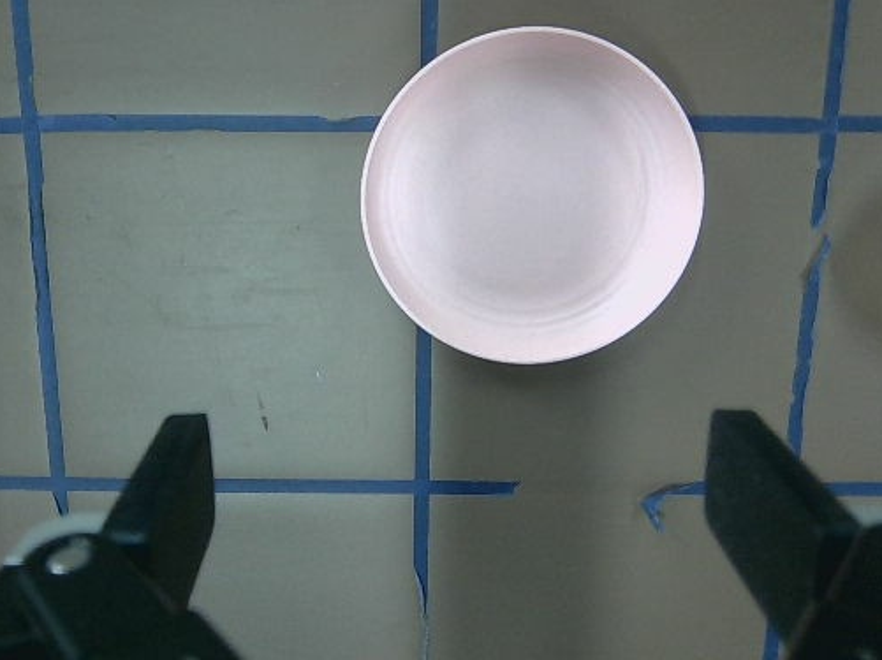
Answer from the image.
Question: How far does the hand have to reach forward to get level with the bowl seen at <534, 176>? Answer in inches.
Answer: The bowl seen at <534, 176>: 13.4 inches.

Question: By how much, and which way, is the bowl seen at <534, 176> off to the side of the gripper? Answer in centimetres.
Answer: That's 6.2 centimetres to the right.

